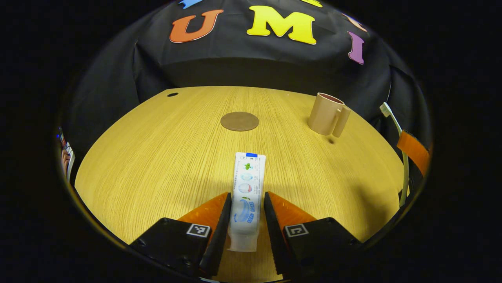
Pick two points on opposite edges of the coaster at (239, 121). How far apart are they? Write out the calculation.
Actual span ≈ 8.9 cm
Opposite edges: (220, 121), (259, 121)
Apparent span = 259 - 220 = 39 px
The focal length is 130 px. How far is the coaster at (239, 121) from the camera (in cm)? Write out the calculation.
Distance from the camera = focal length * actual span / apparent span = 130 * 8.9 / 39 = 29.7 cm
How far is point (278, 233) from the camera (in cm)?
6.8
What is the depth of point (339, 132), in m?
0.221
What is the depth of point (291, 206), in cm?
10.6
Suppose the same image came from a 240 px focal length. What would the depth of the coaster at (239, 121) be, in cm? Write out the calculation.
Distance from the camera = focal length * actual span / apparent span = 240 * 8.9 / 39 = 54.8 cm
